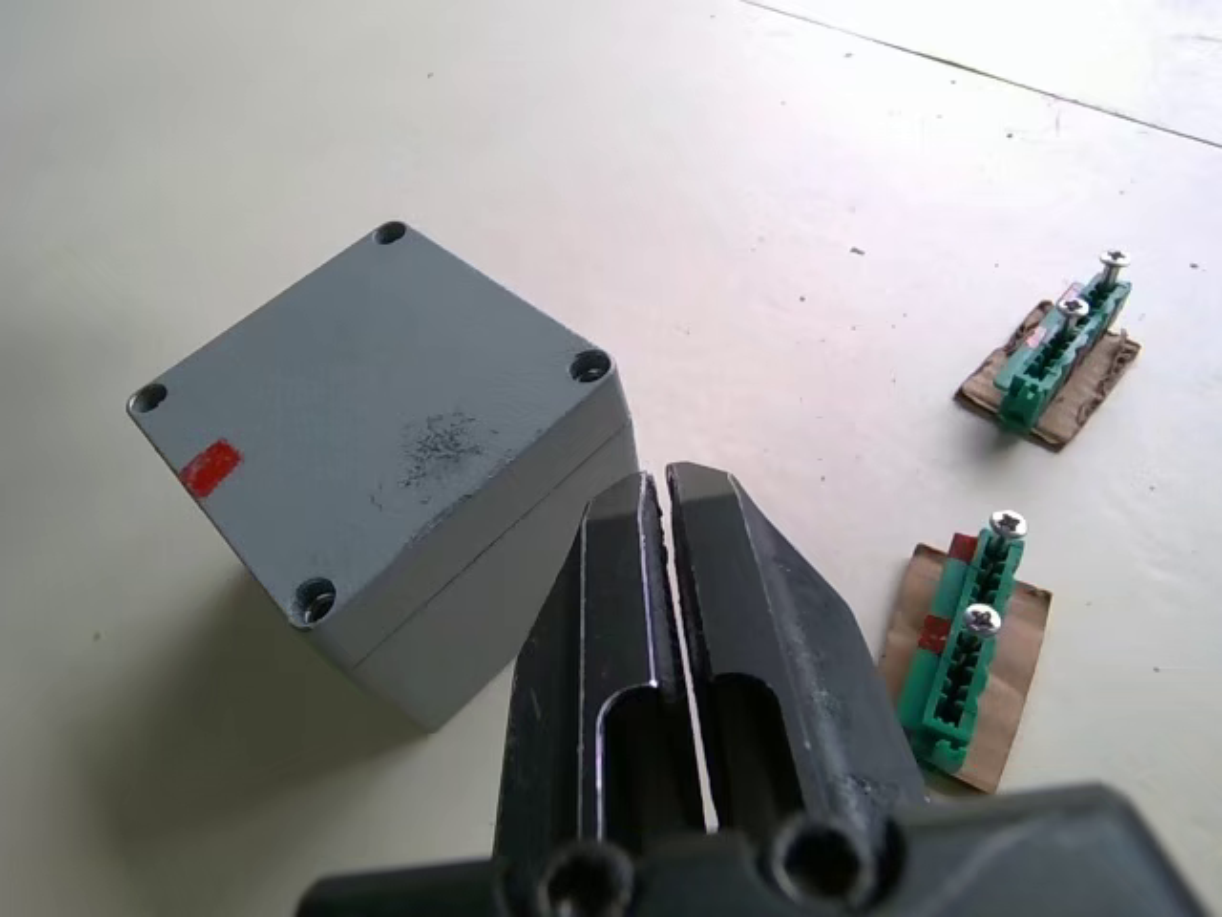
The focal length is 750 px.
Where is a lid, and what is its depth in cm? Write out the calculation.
Position in the image: (382, 411)
Edges: (229, 543), (510, 293)
Size in pixels = √((510 − 229)² + (543 − 293)²) = 376 px
True size ≈ 6.8 cm
Distance from the camera = focal length × true size ÷ size in pixels = 750 × 6.8 ÷ 376 = 13.6 cm
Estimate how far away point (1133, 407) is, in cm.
18.0
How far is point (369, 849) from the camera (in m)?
0.143
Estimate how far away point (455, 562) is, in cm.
12.9
